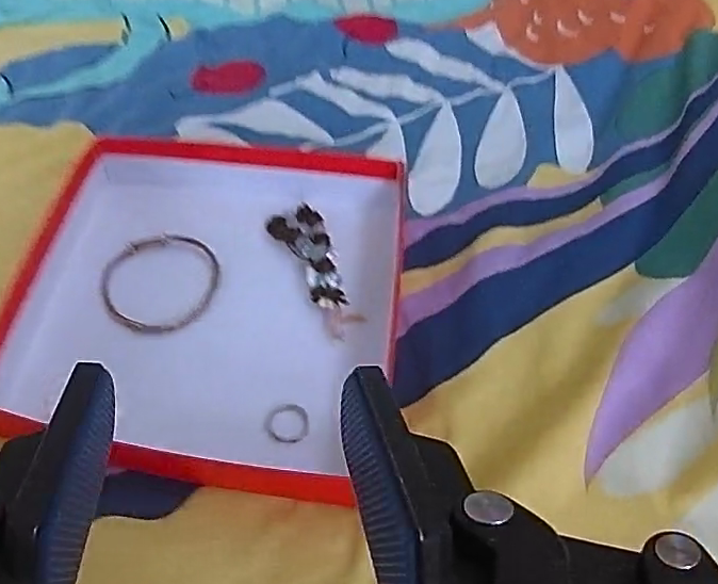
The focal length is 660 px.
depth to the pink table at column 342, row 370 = pink table not found
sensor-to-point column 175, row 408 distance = 32.8 centimetres
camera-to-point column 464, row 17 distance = 58.9 centimetres
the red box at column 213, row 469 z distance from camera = 28.3 centimetres
